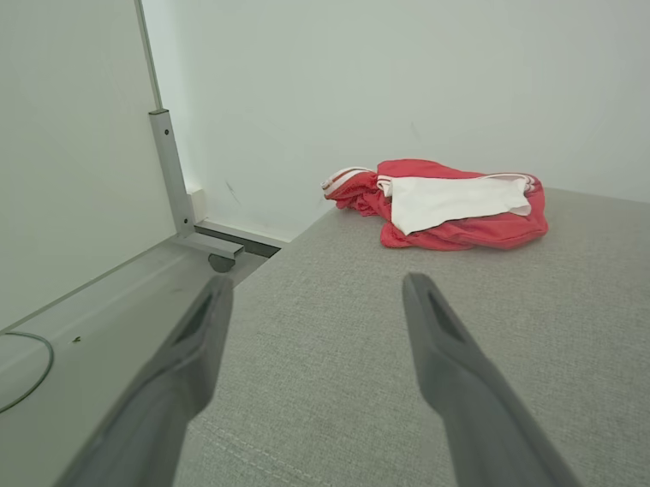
**Question:** depth check: pixel x=258, y=468 beyond pixel x=111, y=303? True or false?
**Answer:** False.

**Question:** Tell me which of pixel x=604, y=113 and pixel x=292, y=418 sits nearer to the lens.
**Answer:** Pixel x=292, y=418.

**Question:** Give me the depth of pixel x=462, y=233.
**Answer:** About 0.381 meters.

**Question:** What is the distance between the camera and pixel x=45, y=232?
**Answer:** About 0.739 meters.

**Question:** What distance separates pixel x=639, y=118 from the camera?
**Answer:** About 0.614 meters.

**Question:** How much is the distance from pixel x=111, y=303 to pixel x=639, y=118?
**Answer:** About 1.049 meters.

